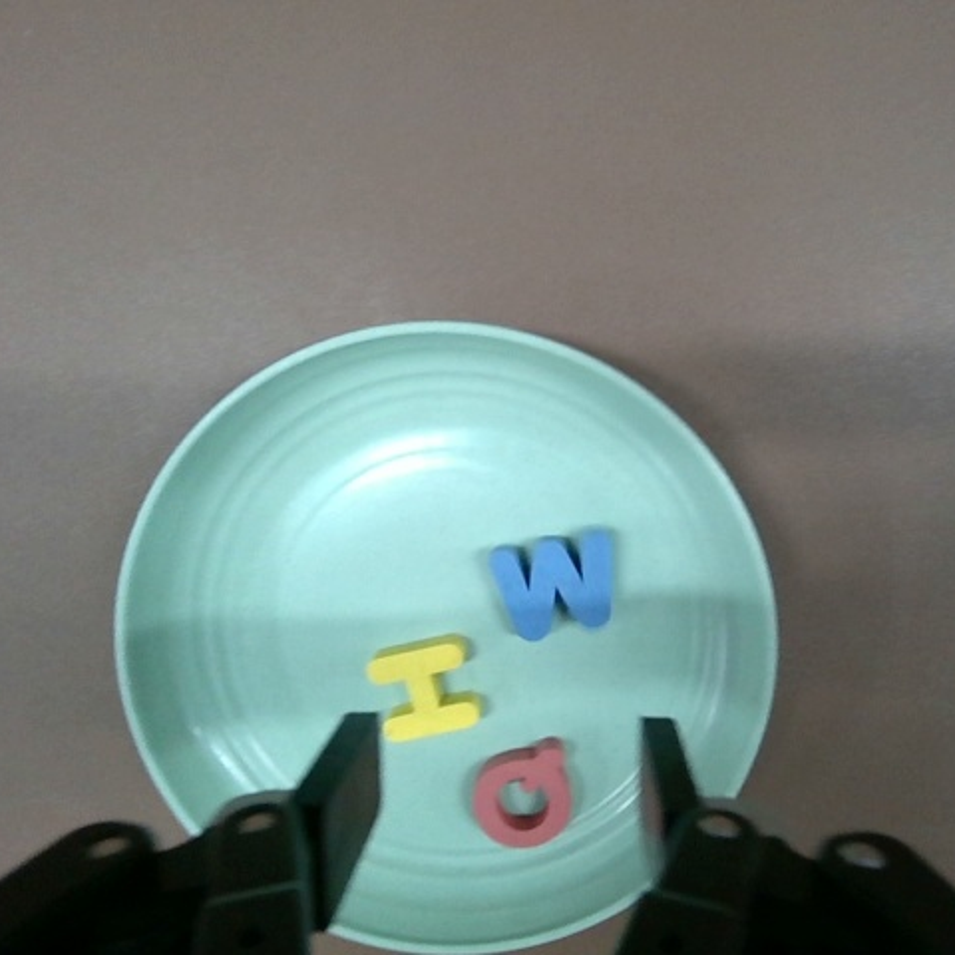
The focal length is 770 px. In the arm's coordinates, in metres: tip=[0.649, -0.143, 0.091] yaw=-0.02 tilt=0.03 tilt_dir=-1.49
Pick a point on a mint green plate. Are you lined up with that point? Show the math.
Mint green plate: pixel (323, 522)
Spot straight below the gripper: (525, 643)
Offset right in the image ≈ -0.064 m
Offset up in the image ≈ 0.042 m
Image right, in the arm's axes = (cos(yaw), sin(yaw)) = (cos(-0.02), sin(-0.02)) = (1.000, -0.020)
Image up, in the arm's axes = (-sin(yaw), cos(yaw)) = (0.020, 1.000)
Move = offset right * image right + offset up * image up = -0.064 * (1.000, -0.020) + 0.042 * (0.020, 1.000) = (-0.063, 0.043) m
New position = tip + move = (0.649, -0.143) + (-0.063, 0.043) = (0.586, -0.100) m
Length of the move = sqrt((-0.063)^2 + 0.043^2) = 0.076 m
Lined up (within 0.02 m)? 0.076 >= 0.02, so no
